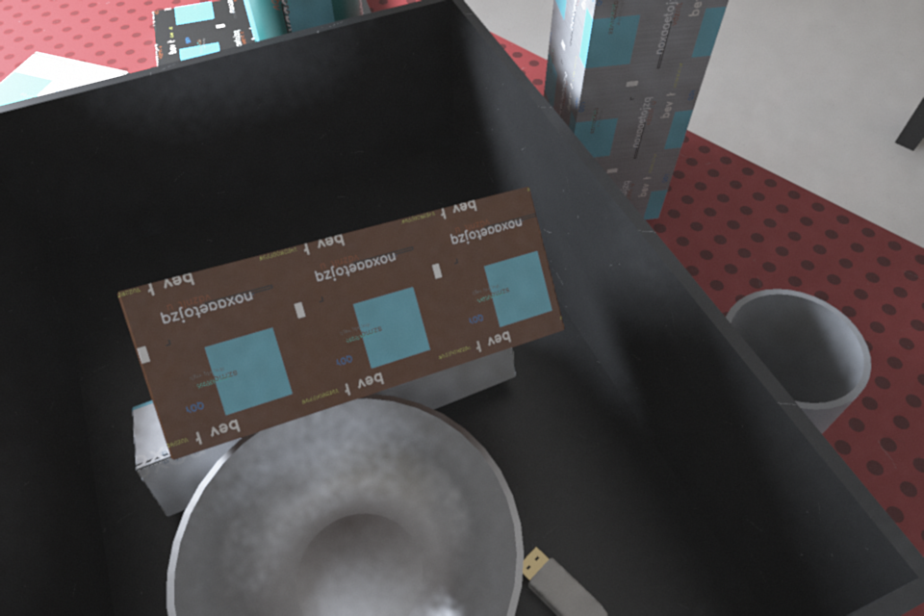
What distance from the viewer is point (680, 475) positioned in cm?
37.2

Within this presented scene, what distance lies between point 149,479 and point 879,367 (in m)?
0.415

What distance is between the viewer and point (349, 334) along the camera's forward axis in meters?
0.267

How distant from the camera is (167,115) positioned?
1.374ft

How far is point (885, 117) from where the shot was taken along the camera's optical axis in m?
1.964

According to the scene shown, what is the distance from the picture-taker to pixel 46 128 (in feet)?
1.293

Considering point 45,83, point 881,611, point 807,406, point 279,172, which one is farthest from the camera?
point 45,83

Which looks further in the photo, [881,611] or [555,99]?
[555,99]

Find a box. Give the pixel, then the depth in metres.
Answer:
(339, 319), 0.266 metres

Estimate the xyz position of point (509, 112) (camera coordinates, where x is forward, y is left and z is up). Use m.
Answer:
(0.416, -0.028, 0.117)

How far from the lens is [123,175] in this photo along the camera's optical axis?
437 millimetres

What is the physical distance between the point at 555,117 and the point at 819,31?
2.271 m

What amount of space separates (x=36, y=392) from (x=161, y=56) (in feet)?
1.135

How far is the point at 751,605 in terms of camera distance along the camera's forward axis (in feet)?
1.109

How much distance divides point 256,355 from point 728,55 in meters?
2.229

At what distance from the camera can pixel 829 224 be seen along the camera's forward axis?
1.612ft

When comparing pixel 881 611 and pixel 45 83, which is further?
pixel 45 83

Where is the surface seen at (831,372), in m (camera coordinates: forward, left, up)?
(0.349, -0.185, -0.033)
